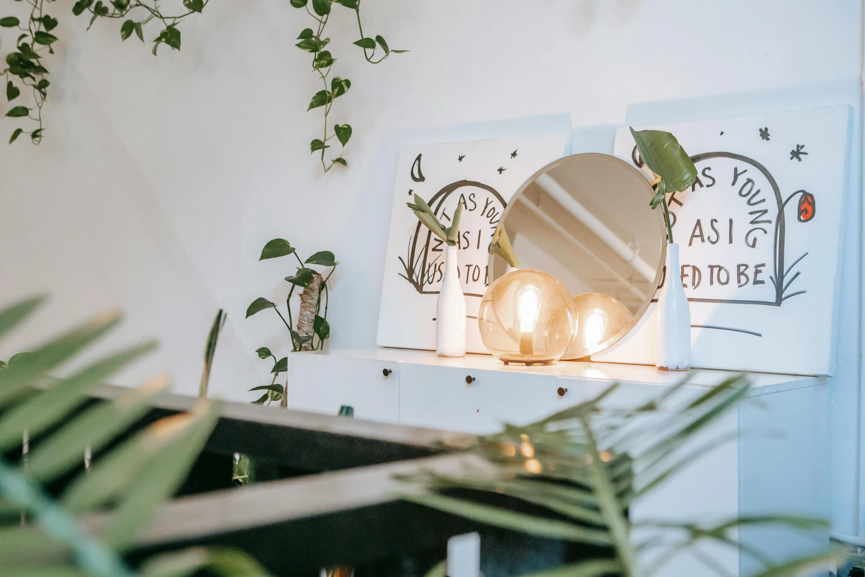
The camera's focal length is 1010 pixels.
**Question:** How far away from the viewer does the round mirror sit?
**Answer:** The depth of the round mirror is 2.59 m.

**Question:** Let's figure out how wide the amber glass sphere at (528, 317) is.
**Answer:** The amber glass sphere at (528, 317) is roughly 0.24 m across.

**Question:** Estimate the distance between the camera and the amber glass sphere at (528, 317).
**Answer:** From the viewpoint of this photo, the amber glass sphere at (528, 317) is 2.44 m away.

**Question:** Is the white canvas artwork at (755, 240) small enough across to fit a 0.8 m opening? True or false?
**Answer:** true

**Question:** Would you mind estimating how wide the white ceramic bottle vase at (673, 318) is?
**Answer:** The width across the white ceramic bottle vase at (673, 318) works out to 0.08 m.

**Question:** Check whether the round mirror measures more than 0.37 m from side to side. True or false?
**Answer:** true

